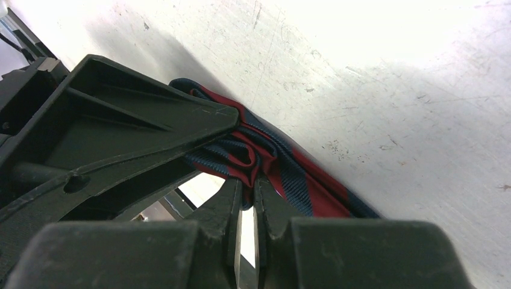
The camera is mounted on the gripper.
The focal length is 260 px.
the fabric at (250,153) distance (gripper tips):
1.6 centimeters.
